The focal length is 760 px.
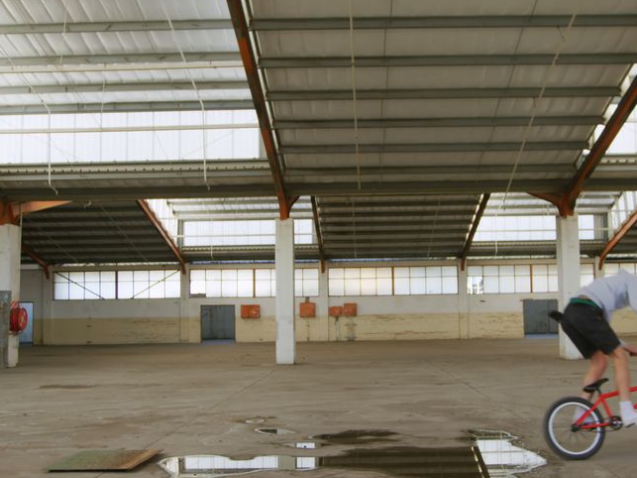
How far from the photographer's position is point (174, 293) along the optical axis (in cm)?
3859

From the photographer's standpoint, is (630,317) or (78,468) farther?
(630,317)

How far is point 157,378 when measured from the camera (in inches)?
702

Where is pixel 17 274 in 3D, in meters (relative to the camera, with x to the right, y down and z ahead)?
(-9.20, 1.08, 23.54)

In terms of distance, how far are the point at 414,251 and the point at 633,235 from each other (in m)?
9.92

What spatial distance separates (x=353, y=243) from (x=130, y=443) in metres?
25.8

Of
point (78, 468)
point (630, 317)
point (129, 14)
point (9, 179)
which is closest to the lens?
point (78, 468)

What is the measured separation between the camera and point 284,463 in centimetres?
688

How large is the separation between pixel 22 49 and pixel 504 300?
2569cm

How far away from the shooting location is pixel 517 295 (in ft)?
123

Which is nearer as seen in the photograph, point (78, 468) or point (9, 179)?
point (78, 468)

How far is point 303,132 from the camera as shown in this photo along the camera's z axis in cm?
1902

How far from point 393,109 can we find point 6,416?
10863mm

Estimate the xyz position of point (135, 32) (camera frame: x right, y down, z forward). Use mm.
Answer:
(-4625, -5225, 19471)

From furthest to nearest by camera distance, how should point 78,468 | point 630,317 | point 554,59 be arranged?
point 630,317
point 554,59
point 78,468

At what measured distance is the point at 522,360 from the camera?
70.1 ft

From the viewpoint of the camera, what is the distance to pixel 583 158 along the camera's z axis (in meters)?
20.2

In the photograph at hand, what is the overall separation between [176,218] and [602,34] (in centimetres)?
2420

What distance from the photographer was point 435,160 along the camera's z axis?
2039 centimetres

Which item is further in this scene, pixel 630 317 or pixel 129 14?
pixel 630 317

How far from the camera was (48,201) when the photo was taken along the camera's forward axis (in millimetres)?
23689

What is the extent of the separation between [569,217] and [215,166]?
10429 millimetres

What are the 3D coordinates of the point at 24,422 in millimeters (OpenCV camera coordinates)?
(-3925, 2459, 10225)
